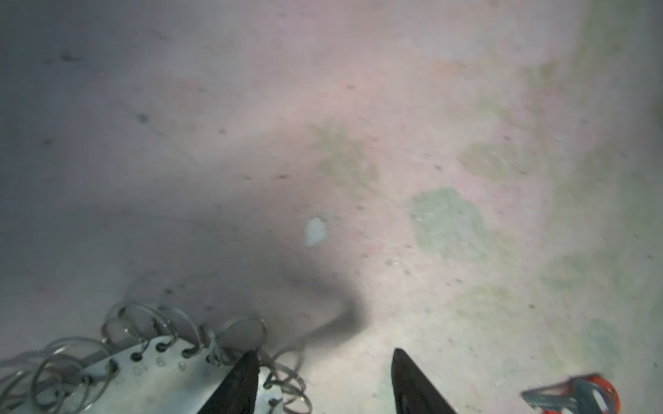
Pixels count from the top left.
1. how far left or right do the fingers have to go to be in line with the orange-red key tag at (588, 391)
Should be 16.3 centimeters right.
2. In the approach direction, what's the distance between the fingertips and the orange-red key tag at (588, 391)?
2.1 centimeters more.
3. What vertical offset, in the gripper frame, lies between the orange-red key tag at (588, 391) and the gripper's approach axis?
Jog 6.3 centimeters down.
